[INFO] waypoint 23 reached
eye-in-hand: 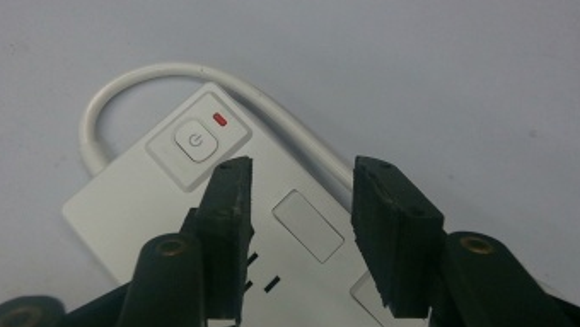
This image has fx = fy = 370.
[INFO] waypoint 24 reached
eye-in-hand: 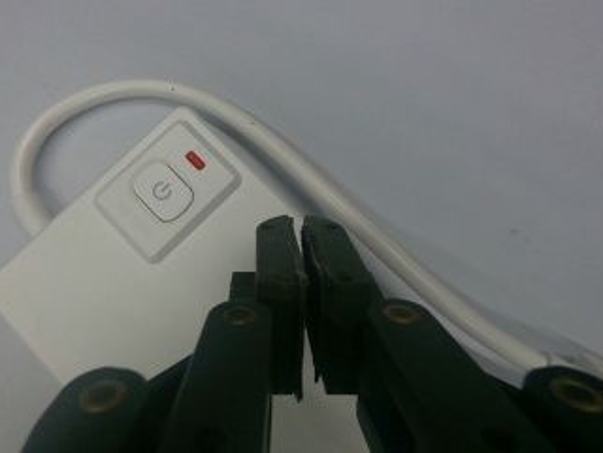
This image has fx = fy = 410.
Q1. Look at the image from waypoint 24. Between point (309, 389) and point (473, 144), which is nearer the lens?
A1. Looks like point (309, 389).

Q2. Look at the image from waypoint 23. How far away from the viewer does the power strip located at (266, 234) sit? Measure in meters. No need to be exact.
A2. Somewhere near 0.15 meters.

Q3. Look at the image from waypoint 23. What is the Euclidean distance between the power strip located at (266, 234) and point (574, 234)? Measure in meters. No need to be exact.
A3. Looks like 0.15 meters.

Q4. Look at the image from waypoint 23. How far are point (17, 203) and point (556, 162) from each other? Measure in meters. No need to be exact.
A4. It comes to 0.26 meters.

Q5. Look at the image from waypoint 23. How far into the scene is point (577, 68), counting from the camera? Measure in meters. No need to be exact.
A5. Approximately 0.20 meters.

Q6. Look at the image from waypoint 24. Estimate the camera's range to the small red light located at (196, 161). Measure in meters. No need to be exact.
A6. That's 0.12 meters.

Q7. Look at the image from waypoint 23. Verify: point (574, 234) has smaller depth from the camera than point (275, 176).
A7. No.

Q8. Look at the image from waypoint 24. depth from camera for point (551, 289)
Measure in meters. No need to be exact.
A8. 0.15 meters.

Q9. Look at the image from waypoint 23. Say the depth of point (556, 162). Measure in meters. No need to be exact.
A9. 0.19 meters or so.

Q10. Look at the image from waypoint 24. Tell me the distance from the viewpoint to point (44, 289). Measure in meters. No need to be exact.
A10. Roughly 0.12 meters from the viewpoint.

